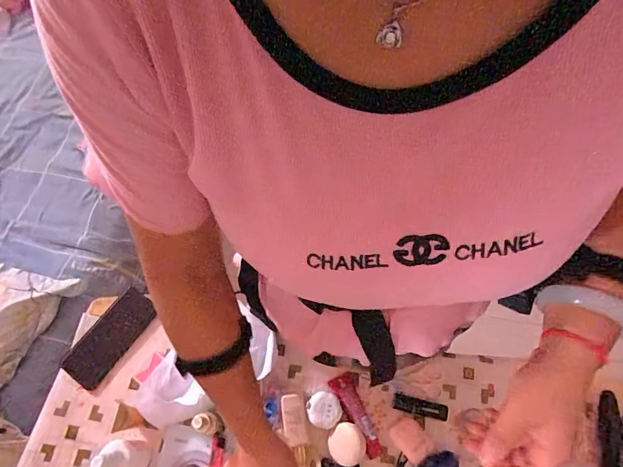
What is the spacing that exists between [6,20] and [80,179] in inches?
30.88

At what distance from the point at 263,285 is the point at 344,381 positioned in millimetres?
276

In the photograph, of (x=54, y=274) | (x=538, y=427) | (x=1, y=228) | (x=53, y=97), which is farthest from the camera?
(x=53, y=97)

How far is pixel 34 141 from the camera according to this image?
1.145 m

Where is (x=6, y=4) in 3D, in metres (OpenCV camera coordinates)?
(-1.099, -0.824, 1.364)

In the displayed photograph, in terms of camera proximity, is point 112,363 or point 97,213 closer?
point 112,363

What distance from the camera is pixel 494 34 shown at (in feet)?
0.613

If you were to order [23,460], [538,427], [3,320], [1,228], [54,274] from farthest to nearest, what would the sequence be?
[1,228] → [54,274] → [3,320] → [23,460] → [538,427]

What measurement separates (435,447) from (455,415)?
54 mm

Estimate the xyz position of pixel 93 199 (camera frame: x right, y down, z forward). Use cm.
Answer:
(-60.0, -9.2, 104.8)

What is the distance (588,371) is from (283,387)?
1.388ft

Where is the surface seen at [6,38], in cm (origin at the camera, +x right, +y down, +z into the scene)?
(-107.8, -68.9, 133.6)

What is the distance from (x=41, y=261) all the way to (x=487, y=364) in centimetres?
100.2

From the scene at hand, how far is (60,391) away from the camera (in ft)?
1.990

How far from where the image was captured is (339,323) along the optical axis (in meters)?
0.388

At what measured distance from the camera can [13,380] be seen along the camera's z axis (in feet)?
2.662

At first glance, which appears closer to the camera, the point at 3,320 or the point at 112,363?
the point at 112,363

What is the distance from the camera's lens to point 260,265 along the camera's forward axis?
0.304 metres

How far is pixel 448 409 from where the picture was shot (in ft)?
1.907

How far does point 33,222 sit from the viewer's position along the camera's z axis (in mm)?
1010

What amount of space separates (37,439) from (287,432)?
15.16 inches

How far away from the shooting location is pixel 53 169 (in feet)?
3.601

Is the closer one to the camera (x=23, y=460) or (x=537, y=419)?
(x=537, y=419)
